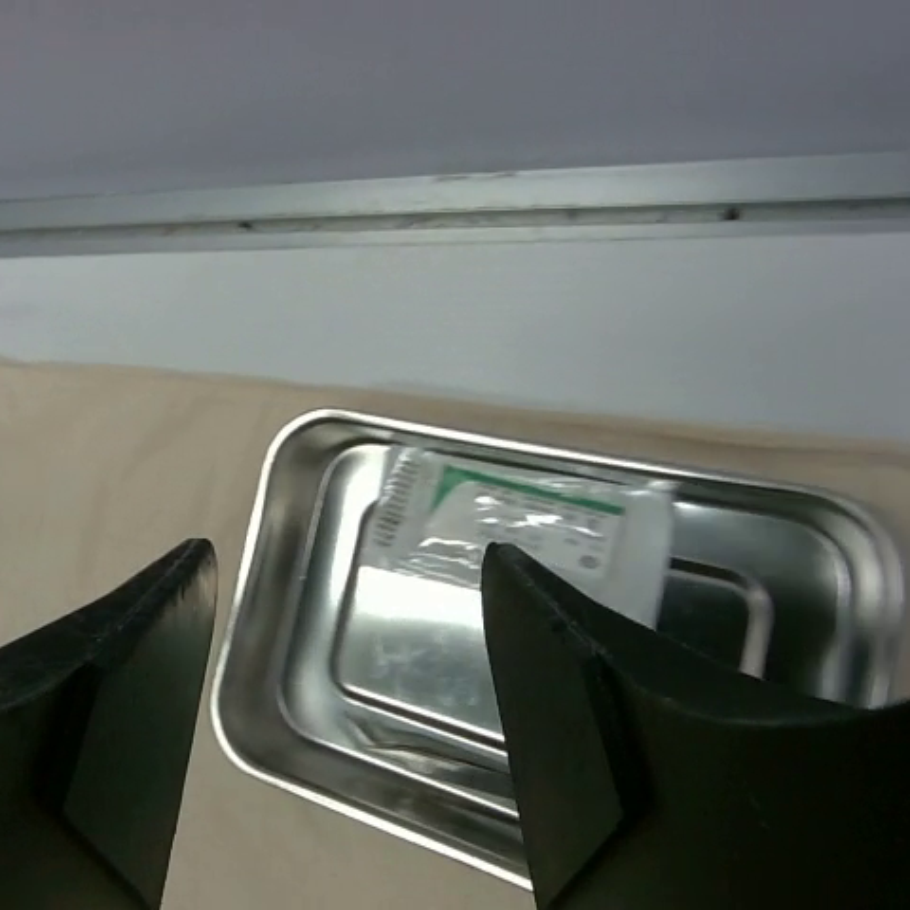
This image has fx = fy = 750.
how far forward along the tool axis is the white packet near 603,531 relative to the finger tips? 8.6 centimetres.
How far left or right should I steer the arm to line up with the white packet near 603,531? Right 10.4 centimetres.
